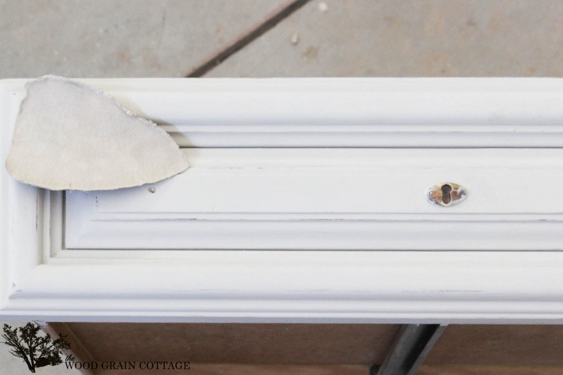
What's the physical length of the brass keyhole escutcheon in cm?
2.5 cm

